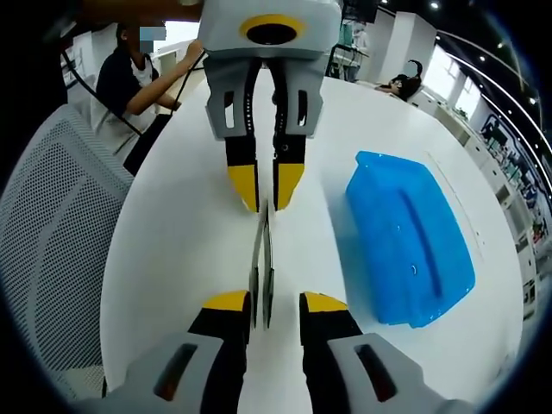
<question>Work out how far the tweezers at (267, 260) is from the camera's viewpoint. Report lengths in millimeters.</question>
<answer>~149 millimeters</answer>
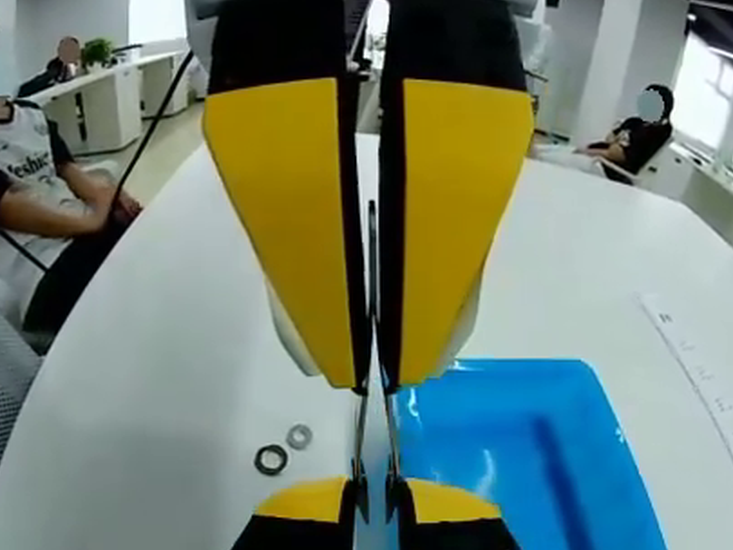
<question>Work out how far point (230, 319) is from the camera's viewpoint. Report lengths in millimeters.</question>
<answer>~273 millimeters</answer>
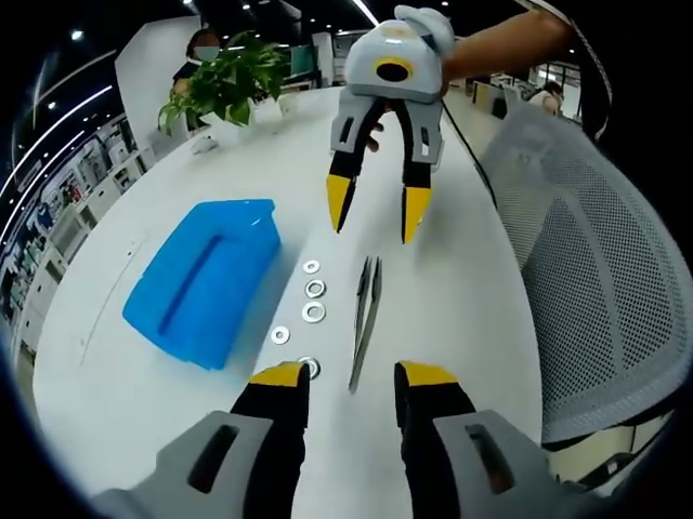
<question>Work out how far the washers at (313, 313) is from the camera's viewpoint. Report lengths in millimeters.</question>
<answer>~188 millimeters</answer>
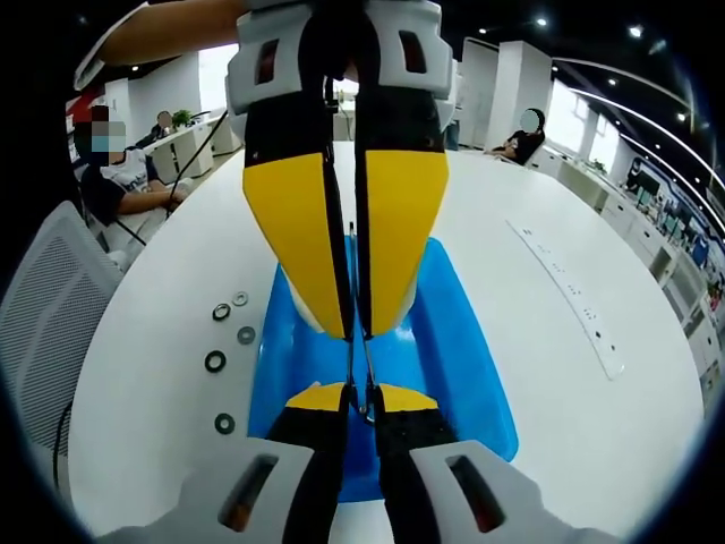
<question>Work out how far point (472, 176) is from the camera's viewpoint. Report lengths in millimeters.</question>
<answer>~485 millimeters</answer>
